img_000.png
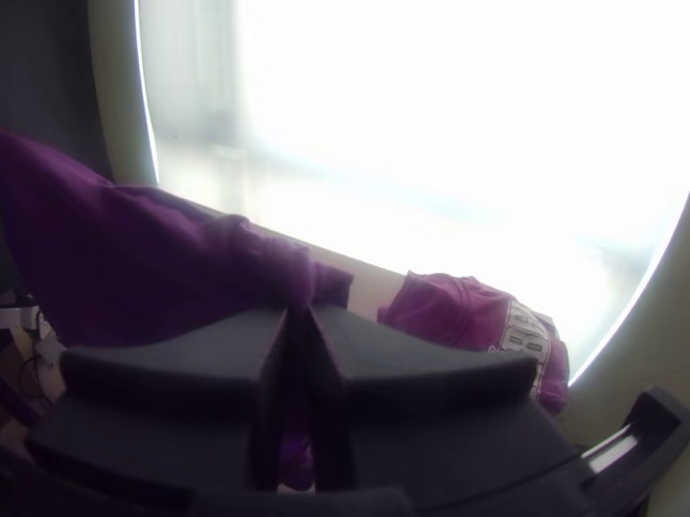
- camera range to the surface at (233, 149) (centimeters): 106
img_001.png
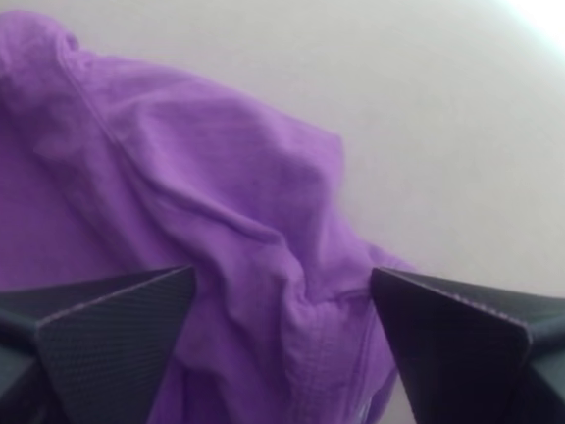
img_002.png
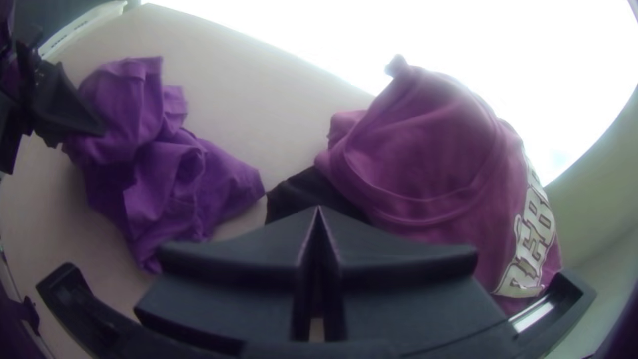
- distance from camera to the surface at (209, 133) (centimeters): 30
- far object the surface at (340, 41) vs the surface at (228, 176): surface at (340, 41)
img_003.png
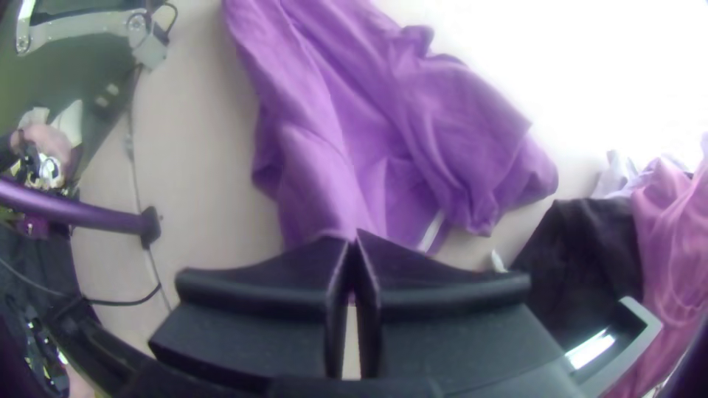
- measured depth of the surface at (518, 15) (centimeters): 27
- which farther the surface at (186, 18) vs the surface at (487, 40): surface at (186, 18)
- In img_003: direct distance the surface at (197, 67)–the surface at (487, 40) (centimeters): 42
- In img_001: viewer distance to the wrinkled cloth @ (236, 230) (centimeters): 13
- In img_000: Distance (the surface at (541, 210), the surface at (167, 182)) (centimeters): 149
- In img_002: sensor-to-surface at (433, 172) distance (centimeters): 14
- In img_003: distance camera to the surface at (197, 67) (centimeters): 32
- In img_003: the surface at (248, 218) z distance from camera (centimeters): 24
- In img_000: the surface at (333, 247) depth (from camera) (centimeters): 90
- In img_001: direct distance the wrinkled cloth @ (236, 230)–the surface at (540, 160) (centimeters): 15
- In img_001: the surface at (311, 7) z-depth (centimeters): 16
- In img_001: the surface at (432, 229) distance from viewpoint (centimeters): 15
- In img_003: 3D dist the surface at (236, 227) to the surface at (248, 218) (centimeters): 2
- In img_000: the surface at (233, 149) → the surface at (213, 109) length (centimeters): 17
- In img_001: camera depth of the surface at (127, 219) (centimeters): 14
